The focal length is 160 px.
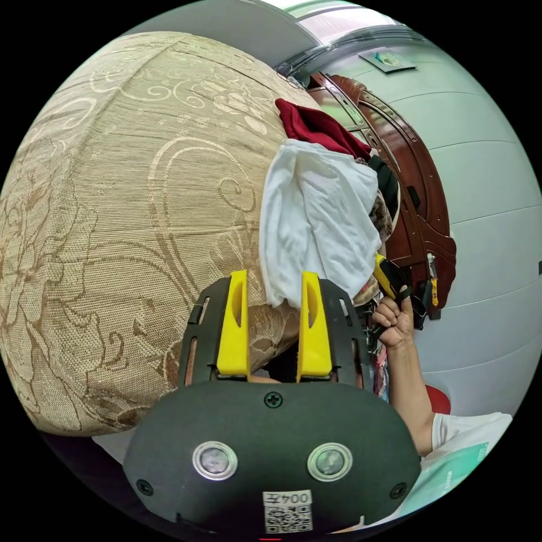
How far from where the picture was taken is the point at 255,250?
0.188m

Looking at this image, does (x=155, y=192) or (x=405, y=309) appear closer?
(x=155, y=192)

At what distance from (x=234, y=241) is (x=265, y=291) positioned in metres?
0.066

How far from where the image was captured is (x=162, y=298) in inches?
4.18

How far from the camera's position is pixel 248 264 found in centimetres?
17.6

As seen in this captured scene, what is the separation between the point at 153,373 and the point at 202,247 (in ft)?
0.382

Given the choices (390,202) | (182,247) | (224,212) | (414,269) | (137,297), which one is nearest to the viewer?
(137,297)

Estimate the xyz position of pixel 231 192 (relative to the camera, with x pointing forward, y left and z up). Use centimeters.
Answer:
(17.7, 5.1, 10.2)

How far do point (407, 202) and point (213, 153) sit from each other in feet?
3.740

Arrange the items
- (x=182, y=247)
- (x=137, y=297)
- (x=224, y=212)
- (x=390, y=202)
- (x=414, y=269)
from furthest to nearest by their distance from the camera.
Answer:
1. (x=414, y=269)
2. (x=390, y=202)
3. (x=224, y=212)
4. (x=182, y=247)
5. (x=137, y=297)

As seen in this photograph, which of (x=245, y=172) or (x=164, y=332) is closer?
(x=164, y=332)

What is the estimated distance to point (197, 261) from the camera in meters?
0.134

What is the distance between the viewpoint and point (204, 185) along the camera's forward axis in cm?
15.2

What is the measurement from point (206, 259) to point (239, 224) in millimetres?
63

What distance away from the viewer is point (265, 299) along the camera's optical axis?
185 millimetres

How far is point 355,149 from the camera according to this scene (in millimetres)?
441

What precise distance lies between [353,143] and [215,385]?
28.77 inches

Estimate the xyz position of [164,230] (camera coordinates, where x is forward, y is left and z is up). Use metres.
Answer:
(0.116, 0.094, 0.039)

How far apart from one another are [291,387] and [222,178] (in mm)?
214

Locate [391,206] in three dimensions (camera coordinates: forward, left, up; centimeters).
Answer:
(52.4, -50.5, 29.4)

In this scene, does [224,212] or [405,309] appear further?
[405,309]

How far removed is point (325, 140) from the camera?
364 mm

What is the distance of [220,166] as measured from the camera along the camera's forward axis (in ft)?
0.563
